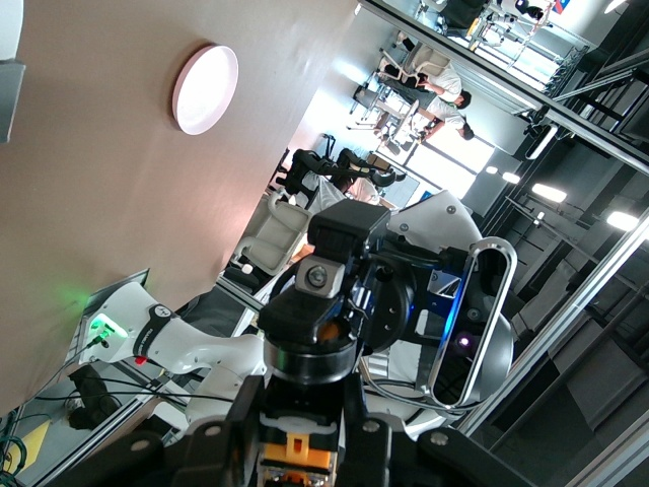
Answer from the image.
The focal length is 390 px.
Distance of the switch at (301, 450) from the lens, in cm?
The camera is separated from the switch at (301, 450) by 14.3 centimeters.
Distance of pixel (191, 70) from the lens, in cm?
The camera is separated from pixel (191, 70) by 70.1 centimeters.
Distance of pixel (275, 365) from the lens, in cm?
The camera is separated from pixel (275, 365) by 14.5 centimeters.
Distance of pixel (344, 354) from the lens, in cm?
The camera is separated from pixel (344, 354) by 14.6 centimeters.
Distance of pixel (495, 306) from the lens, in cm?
The camera is separated from pixel (495, 306) by 24.4 centimeters.
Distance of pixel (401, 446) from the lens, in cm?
The camera is separated from pixel (401, 446) by 11.4 centimeters.
